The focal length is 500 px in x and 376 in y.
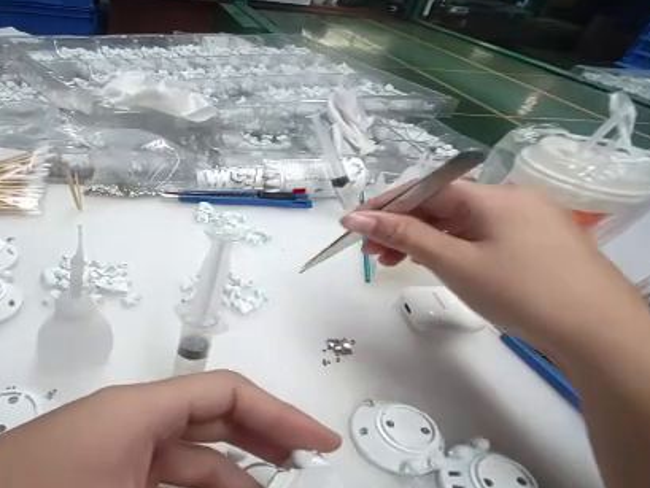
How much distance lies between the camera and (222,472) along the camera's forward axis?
0.552ft

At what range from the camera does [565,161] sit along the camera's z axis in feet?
1.141

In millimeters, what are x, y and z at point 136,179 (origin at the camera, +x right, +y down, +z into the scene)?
(-151, -69, 376)

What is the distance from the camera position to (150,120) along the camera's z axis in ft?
1.415

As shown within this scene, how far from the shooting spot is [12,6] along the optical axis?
4.318 ft

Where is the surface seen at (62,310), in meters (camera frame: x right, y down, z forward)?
(-0.115, 0.039, 0.200)

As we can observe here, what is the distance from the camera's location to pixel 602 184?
0.337 metres

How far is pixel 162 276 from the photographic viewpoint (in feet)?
1.003

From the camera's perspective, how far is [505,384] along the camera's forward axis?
1.016ft

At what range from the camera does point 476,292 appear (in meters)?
0.207

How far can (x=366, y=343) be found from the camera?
30.8 centimetres
